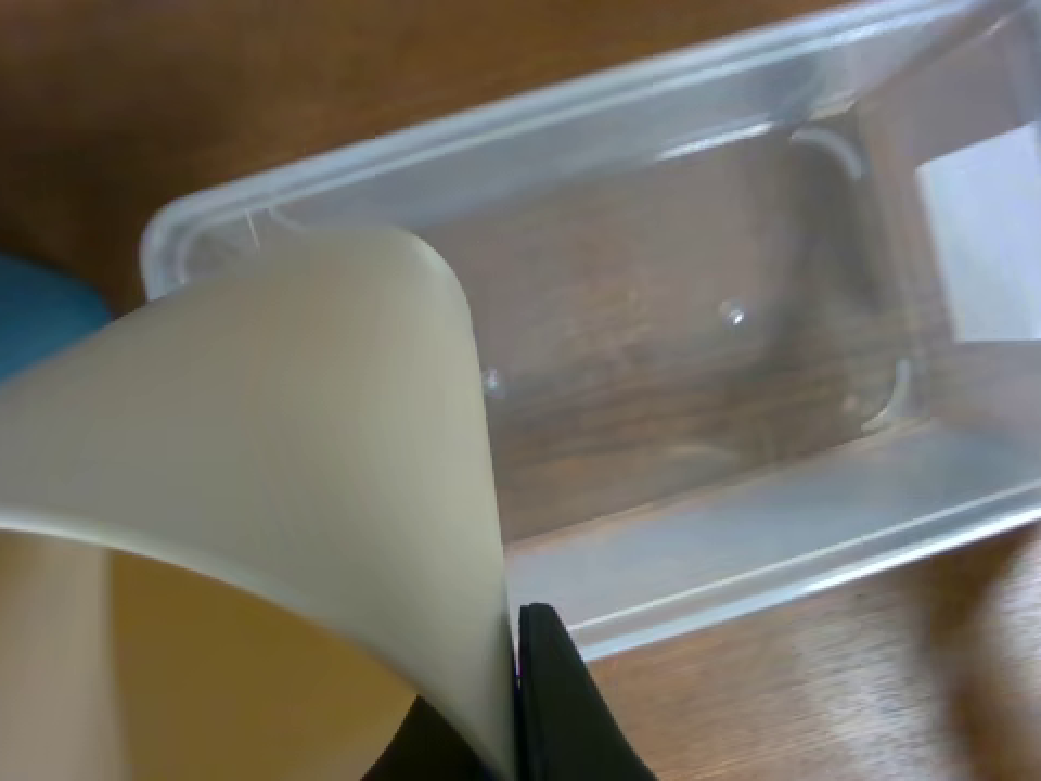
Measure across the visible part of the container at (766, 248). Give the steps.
Physical size ≈ 18.9 cm
Edges: (587, 79), (742, 612)
Size in pixels = √((742 - 587)² + (612 - 79)²) = 555 px
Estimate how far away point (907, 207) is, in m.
0.32
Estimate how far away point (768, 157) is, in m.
0.33
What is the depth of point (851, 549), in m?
0.25
